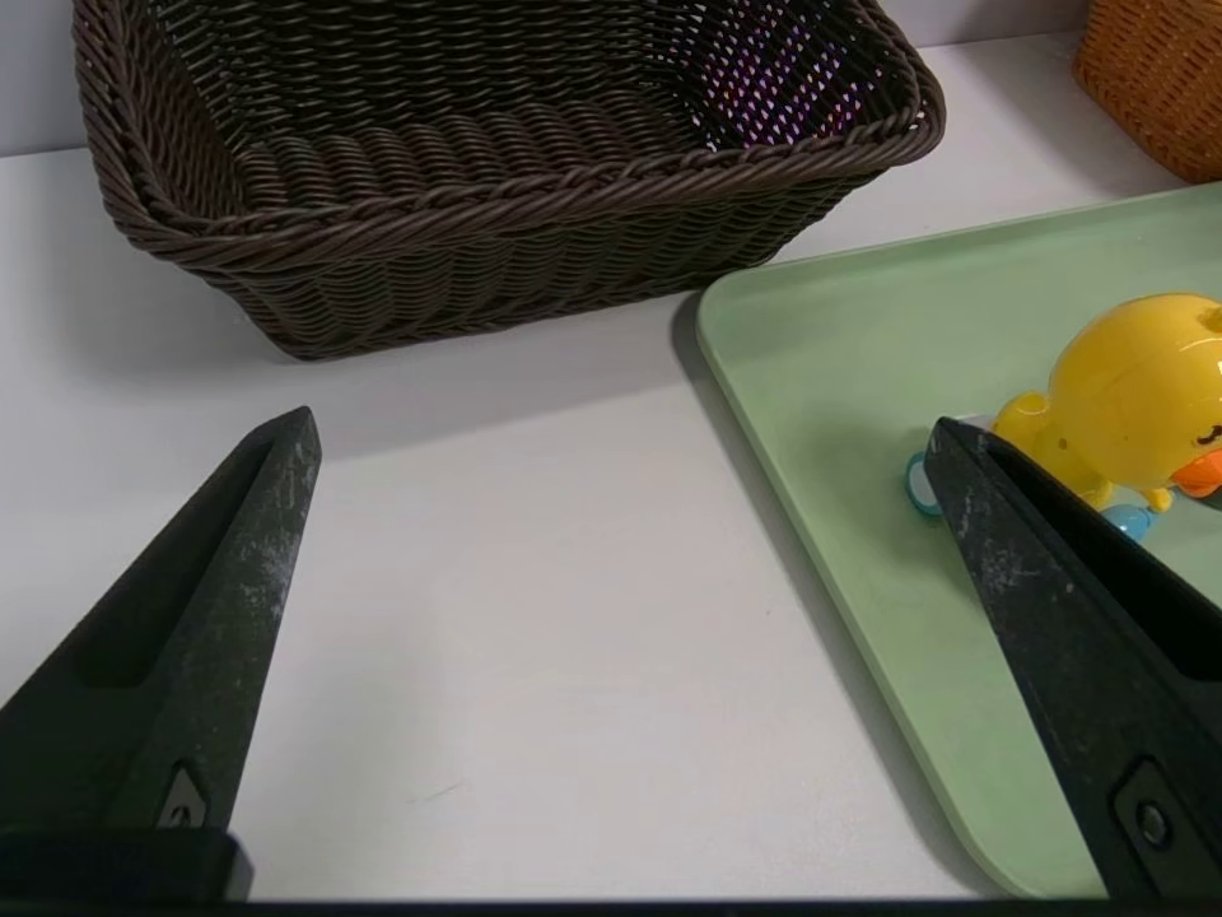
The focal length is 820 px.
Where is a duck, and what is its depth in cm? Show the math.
Position in the image: (1150, 387)
Edge pixels: (1132, 299), (1132, 490)
Apparent size = 490 − 299 = 191 px
Actual size ≈ 5.6 cm
Distance = focal length × actual size / apparent size = 820 × 5.6 / 191 = 24.0 cm
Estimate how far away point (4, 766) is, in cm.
6.6
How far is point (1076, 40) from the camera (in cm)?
53.7
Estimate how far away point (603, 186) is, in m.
0.265
